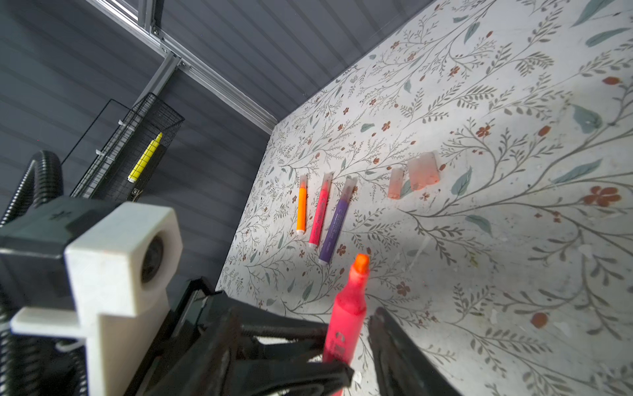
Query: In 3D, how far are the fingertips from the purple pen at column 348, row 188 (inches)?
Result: around 11.1 in
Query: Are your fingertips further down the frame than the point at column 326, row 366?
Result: no
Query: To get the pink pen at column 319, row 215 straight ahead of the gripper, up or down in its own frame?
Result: down
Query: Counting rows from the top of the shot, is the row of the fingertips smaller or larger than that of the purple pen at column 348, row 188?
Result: larger
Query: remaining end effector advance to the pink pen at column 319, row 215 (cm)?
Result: around 26.5 cm
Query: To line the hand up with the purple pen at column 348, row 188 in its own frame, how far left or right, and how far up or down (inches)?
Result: 2.9 in to the right, then 2.7 in down
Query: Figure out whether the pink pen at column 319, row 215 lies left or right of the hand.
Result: right
